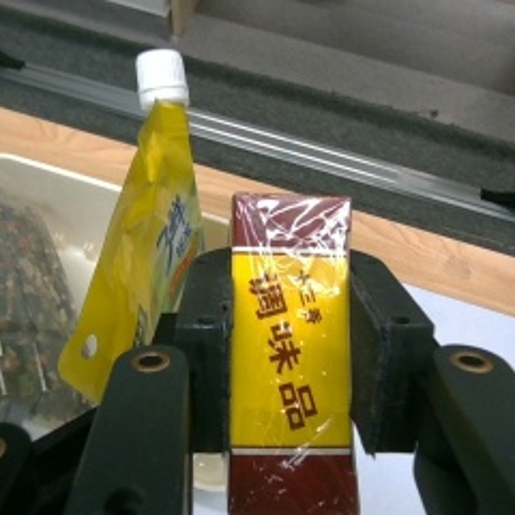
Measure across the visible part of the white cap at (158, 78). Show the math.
Actual span ≈ 1.8 cm
Endpoints: (139, 82), (183, 75)
Span in pixels = √((183 - 139)² + (82 - 75)²) = 45 px
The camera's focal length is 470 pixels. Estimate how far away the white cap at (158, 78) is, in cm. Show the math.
Depth = focal length · actual span / span in pixels = 470 · 1.8 / 45 = 18.8 cm
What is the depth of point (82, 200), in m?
0.309
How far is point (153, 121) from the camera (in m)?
0.173
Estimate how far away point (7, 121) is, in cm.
45.5
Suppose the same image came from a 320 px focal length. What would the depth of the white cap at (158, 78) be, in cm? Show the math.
Depth = focal length · actual span / span in pixels = 320 · 1.8 / 45 = 12.8 cm
